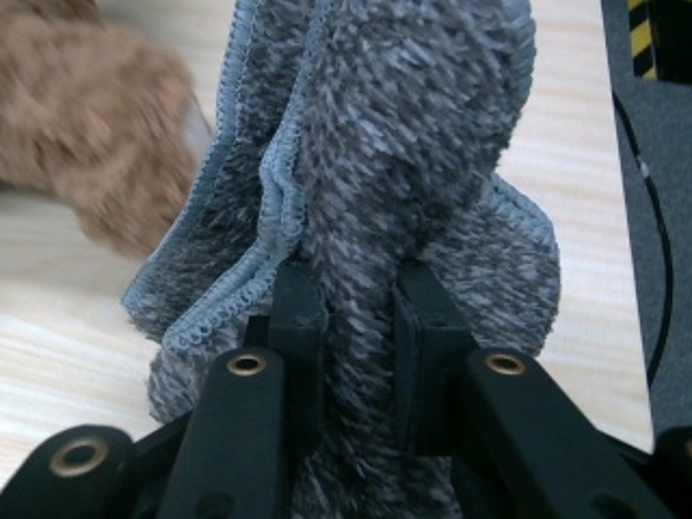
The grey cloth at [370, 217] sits 85 millimetres from the camera.
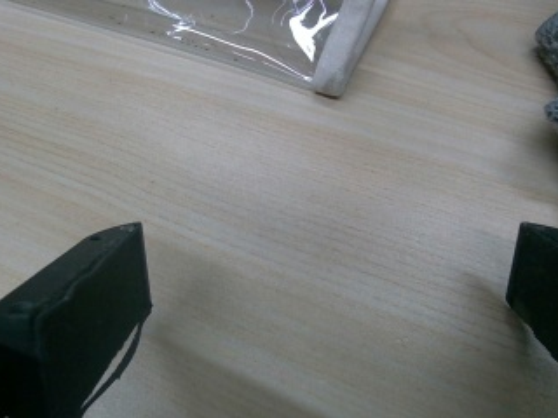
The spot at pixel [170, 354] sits 99 millimetres from the camera.
